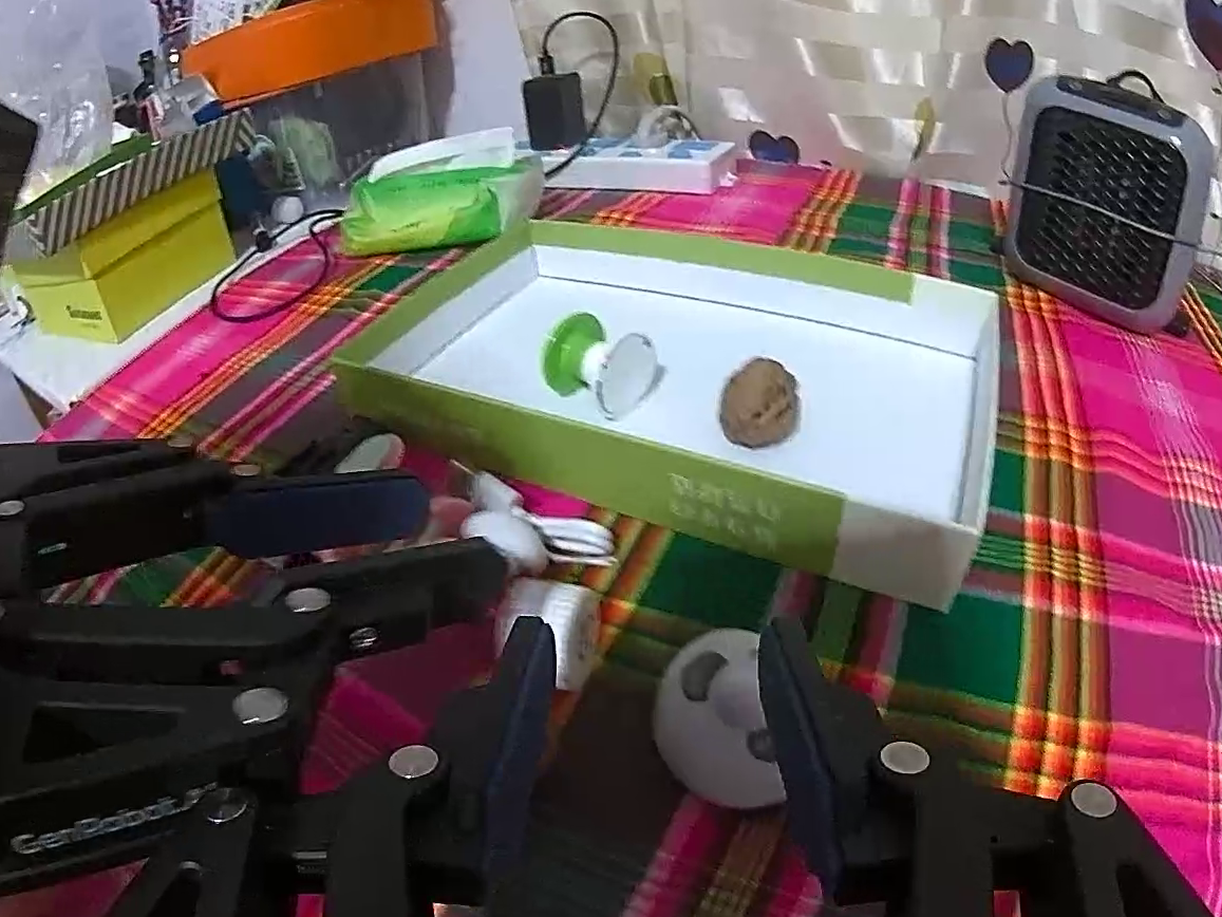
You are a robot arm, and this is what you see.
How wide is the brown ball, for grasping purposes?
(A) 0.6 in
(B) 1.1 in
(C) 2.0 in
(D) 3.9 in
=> (B)
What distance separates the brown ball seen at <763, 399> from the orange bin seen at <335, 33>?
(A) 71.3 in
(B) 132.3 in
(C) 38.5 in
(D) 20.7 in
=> (D)
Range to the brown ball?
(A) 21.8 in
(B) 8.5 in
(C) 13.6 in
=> (B)
